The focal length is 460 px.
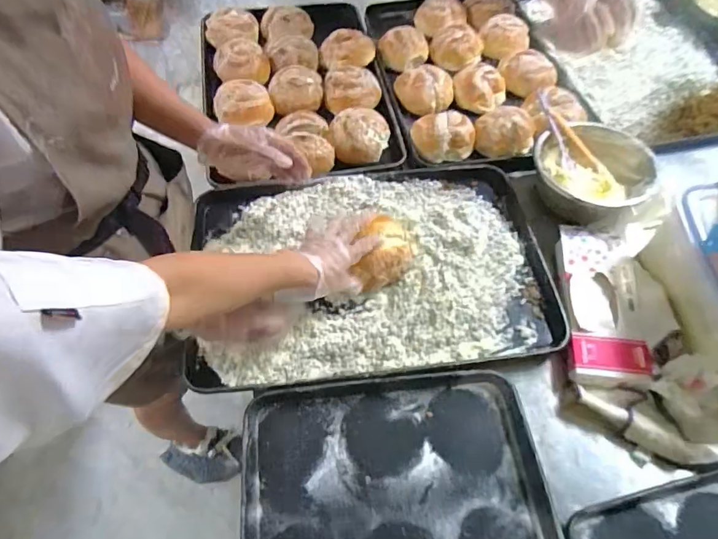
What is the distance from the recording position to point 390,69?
1.084m

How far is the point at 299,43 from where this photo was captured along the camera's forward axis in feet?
3.401

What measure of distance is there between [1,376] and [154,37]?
231.9 cm

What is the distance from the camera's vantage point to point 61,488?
124.0 cm

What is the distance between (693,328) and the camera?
678mm

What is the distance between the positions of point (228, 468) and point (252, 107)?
96.3cm

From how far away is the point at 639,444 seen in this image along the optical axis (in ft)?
2.125

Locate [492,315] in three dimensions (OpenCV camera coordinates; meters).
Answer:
(0.212, 0.074, 0.740)

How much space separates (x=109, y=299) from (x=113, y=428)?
1217 millimetres

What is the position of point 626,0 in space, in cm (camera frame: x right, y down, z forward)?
(63.7, -64.1, 113.0)

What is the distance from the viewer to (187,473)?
50.83 inches

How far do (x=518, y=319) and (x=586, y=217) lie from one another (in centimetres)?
22.6

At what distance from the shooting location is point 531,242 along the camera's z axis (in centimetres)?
81.7

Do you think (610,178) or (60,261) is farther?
(610,178)

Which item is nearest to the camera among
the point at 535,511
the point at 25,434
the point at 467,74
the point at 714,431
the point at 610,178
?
the point at 25,434

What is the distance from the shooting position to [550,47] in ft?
3.623

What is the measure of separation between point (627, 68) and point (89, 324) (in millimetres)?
1217

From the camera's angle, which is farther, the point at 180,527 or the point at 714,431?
the point at 180,527

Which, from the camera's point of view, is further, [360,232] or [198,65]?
[198,65]

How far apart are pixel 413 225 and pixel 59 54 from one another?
54.6 cm

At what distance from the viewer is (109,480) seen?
126.9 cm

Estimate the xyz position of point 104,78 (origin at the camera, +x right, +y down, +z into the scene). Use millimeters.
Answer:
(-268, -200, 483)

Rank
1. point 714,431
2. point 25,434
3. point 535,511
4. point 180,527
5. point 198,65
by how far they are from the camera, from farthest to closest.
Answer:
point 198,65, point 180,527, point 714,431, point 535,511, point 25,434
